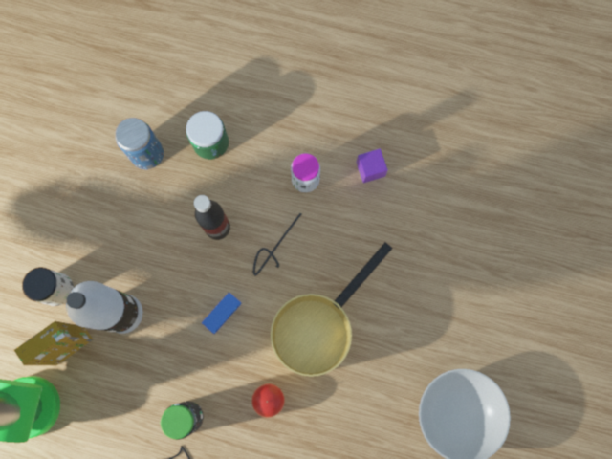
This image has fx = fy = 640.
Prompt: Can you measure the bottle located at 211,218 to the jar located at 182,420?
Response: That's roughly 0.41 m.

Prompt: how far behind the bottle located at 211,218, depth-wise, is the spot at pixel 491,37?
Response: About 0.26 m further away.

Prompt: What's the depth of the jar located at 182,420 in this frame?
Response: Somewhere near 1.28 m.

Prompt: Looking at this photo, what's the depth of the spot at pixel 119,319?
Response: Depth: 1.29 m.

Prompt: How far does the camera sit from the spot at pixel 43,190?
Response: Around 1.51 m.

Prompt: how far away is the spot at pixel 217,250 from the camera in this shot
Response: Around 1.48 m.

